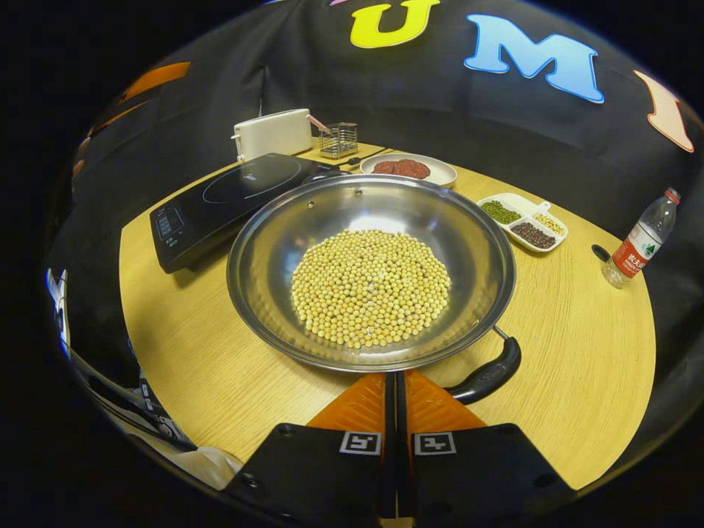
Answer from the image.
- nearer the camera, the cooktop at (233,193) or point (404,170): the cooktop at (233,193)
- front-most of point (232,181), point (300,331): point (300,331)
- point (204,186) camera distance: 401 millimeters
